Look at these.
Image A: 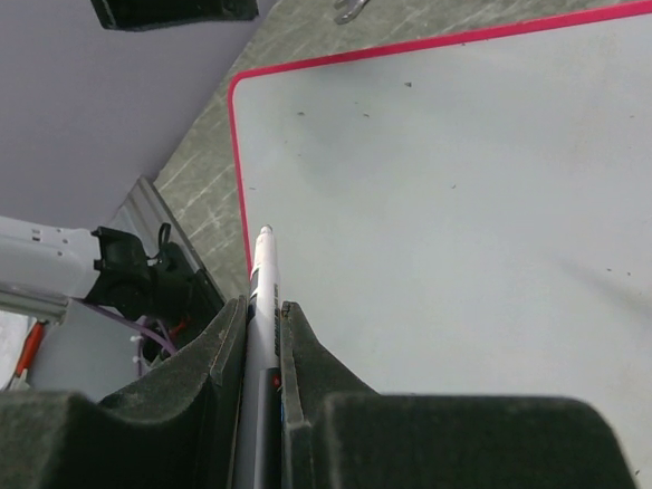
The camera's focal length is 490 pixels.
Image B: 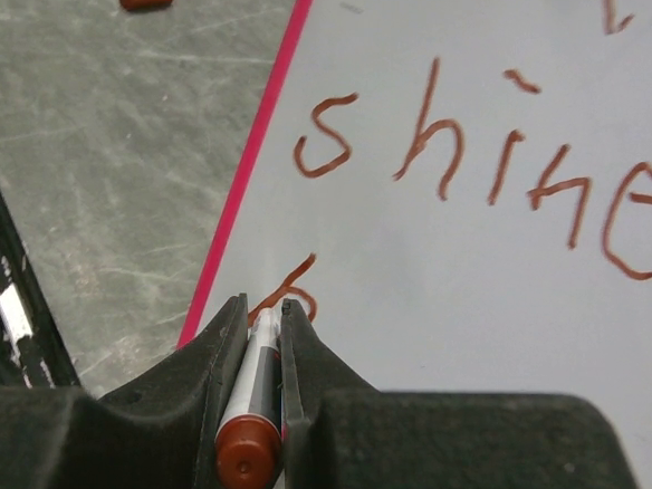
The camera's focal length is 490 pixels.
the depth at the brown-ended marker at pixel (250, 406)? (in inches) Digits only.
3.4
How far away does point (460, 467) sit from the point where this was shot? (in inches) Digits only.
1.3
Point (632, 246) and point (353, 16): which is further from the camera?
point (632, 246)
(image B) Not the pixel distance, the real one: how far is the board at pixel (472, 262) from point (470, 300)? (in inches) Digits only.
0.7
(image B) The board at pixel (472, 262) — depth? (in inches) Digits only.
8.3
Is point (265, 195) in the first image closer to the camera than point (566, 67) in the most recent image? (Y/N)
N
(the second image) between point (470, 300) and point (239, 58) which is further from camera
point (239, 58)
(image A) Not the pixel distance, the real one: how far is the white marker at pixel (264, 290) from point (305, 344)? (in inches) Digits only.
1.7
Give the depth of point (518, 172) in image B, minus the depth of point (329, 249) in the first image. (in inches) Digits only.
-7.1
